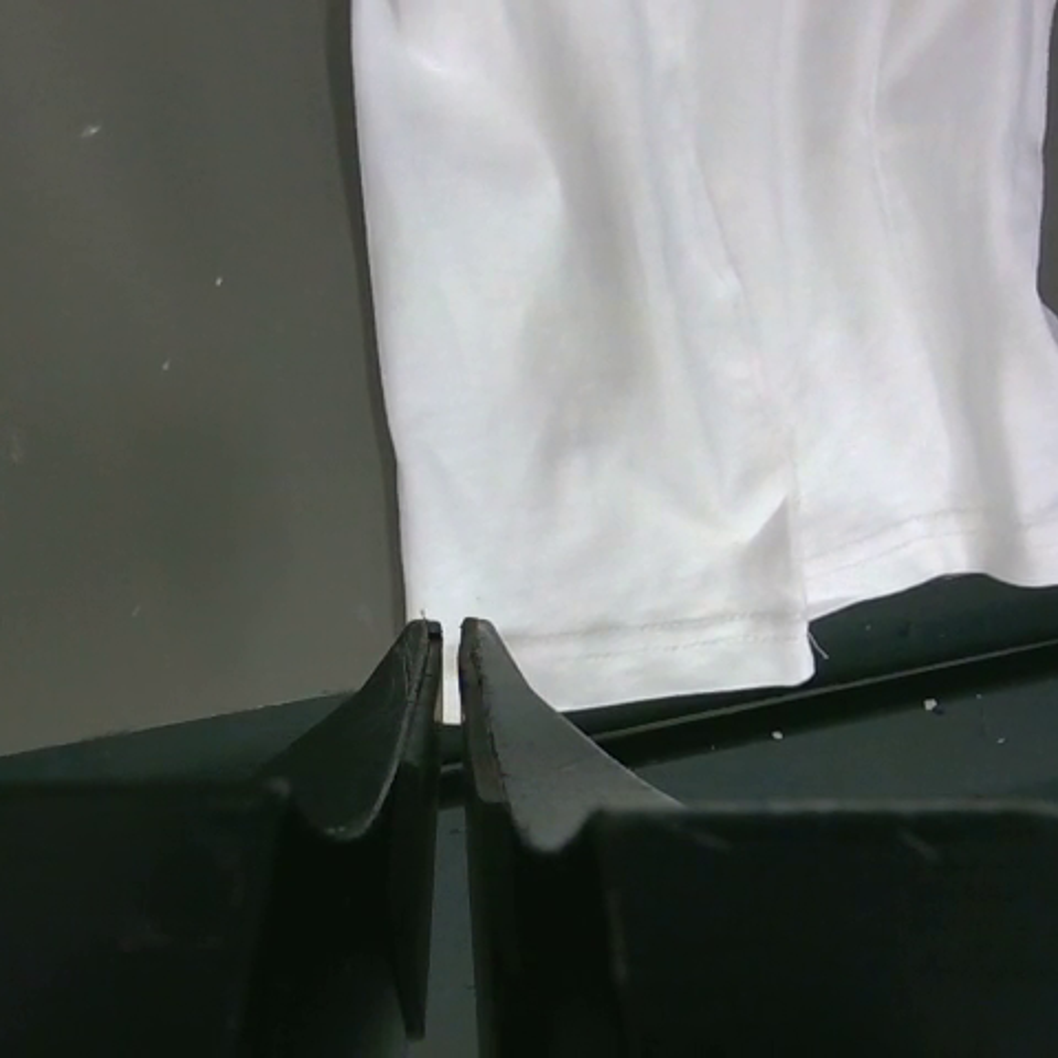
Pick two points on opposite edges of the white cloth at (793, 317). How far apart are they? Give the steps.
True span ≈ 15.9 cm
Opposite edges: (383, 363), (1033, 291)
Span in the image = √((1033 - 383)² + (363 - 291)²) = 654 px
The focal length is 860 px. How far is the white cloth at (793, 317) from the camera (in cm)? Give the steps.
Distance from the camera = focal length × true span / span in the image = 860 × 15.9 / 654 = 20.9 cm
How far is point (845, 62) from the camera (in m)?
0.203
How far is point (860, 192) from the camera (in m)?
0.212
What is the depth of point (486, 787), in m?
0.079
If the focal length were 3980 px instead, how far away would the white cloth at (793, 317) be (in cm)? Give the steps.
Distance from the camera = focal length × true span / span in the image = 3980 × 15.9 / 654 = 96.8 cm
